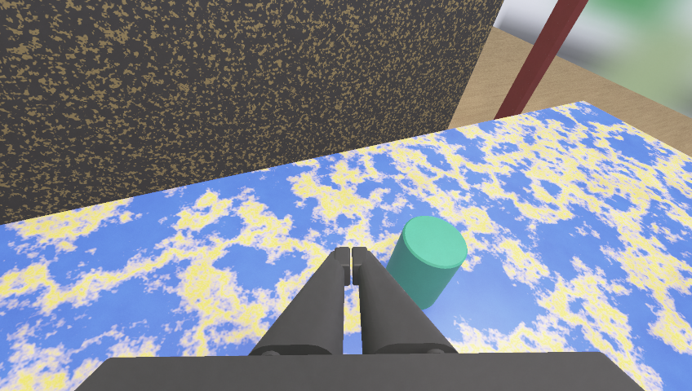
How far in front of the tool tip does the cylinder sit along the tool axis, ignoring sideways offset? 3.2 in
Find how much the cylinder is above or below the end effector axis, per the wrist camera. down 1.5 in
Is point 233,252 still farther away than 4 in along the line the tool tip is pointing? yes
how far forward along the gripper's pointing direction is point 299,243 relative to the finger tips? 6.0 in
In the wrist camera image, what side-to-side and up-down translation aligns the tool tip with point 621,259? right 12.2 in, down 3.6 in
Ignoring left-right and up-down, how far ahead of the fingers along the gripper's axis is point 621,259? 8.1 in
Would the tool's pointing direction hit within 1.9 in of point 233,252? no
